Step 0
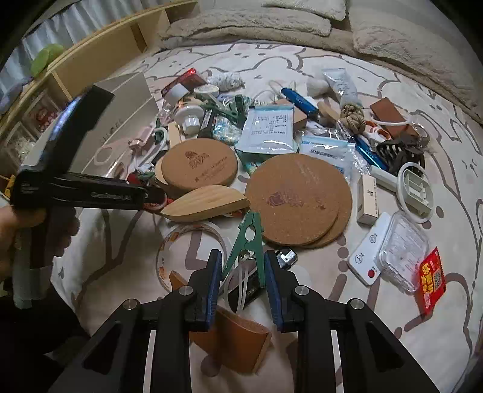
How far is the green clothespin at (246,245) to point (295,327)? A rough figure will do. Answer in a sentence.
They're about 3 in apart.
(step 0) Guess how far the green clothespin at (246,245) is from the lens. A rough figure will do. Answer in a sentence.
The depth is 5 in.
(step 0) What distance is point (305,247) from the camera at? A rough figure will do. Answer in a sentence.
It's roughly 7 in from the lens.
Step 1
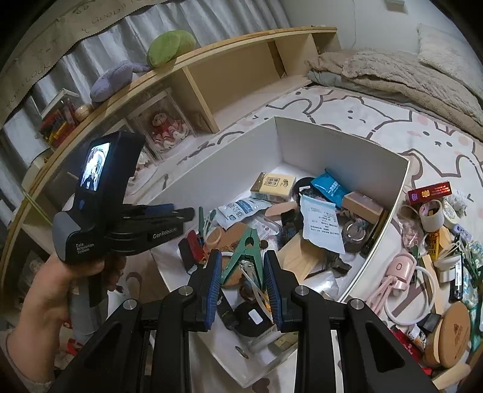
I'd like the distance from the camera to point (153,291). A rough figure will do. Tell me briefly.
12 in, roughly.
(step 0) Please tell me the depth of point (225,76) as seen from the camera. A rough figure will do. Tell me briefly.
Somewhere near 13 in.
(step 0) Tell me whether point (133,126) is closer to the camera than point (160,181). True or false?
false
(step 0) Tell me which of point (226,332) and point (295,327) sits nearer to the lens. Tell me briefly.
Point (295,327), by the look of it.
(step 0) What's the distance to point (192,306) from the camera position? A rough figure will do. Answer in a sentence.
It's about 3 in away.
